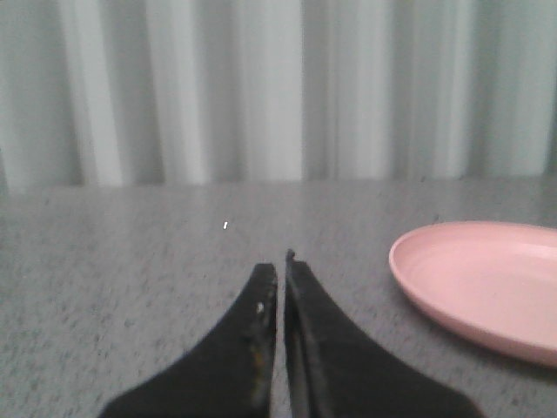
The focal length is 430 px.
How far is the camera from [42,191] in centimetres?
67.3

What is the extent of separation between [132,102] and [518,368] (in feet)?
2.035

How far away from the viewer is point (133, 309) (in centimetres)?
33.3

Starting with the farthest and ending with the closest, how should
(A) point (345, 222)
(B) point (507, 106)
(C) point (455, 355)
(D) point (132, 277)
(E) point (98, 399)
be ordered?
1. (B) point (507, 106)
2. (A) point (345, 222)
3. (D) point (132, 277)
4. (C) point (455, 355)
5. (E) point (98, 399)

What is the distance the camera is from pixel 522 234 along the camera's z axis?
15.59 inches

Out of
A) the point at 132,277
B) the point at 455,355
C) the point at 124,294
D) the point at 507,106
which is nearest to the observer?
the point at 455,355

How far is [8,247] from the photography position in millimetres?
456

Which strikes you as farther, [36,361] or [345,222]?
[345,222]

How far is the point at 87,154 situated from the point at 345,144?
1.398 ft

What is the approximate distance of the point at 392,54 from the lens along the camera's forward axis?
665 millimetres

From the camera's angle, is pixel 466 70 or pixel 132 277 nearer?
pixel 132 277

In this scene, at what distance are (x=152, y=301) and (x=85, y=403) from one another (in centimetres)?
10.7

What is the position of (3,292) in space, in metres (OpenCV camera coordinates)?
(-0.232, 0.085, 0.365)

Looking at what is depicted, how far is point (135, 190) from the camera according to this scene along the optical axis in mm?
672

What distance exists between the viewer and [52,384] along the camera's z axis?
0.836 feet

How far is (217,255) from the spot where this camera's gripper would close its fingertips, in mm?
317

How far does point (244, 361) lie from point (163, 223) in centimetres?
47.3

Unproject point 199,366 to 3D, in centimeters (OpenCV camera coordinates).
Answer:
(-1.2, 2.6, 6.5)

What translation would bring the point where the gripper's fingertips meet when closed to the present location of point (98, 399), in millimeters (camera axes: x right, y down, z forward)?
(-100, 83, 126)

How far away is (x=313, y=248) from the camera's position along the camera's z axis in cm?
43.7

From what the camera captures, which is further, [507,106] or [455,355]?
[507,106]

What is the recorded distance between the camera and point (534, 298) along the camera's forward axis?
32.4 centimetres

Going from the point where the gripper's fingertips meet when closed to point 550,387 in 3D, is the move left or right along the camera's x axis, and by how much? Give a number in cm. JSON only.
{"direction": "right", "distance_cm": 15.1}

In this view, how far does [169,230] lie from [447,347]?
0.326 meters

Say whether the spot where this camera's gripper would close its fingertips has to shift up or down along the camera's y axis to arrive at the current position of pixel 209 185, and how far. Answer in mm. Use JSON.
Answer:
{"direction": "up", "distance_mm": 44}

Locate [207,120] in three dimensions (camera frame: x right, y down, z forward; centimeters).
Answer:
(-11.5, -11.4, 68.9)

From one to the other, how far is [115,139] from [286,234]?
36.7 cm
